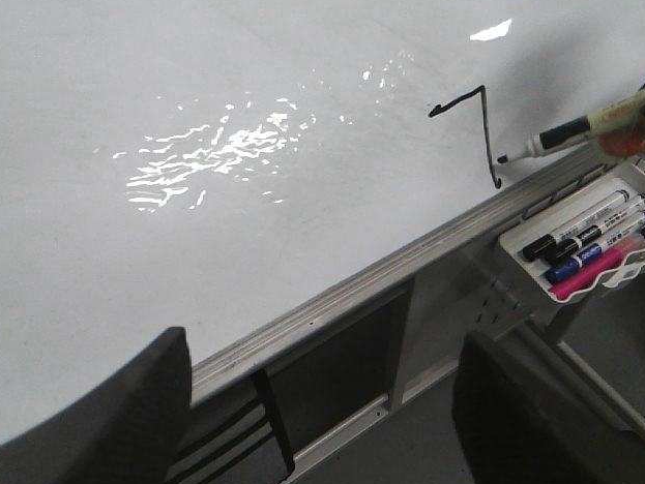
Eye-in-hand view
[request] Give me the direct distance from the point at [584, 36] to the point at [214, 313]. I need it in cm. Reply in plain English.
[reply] ~31.4 centimetres
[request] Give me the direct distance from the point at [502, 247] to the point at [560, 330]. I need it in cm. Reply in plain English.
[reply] ~70.3 centimetres
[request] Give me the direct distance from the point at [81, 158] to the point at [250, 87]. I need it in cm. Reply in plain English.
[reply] ~9.1 centimetres
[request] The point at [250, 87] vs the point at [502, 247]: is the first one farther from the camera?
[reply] No
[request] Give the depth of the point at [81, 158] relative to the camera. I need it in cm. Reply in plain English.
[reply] 23.9 centimetres, roughly.
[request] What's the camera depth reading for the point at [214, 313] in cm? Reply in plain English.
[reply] It's about 28.0 centimetres away.
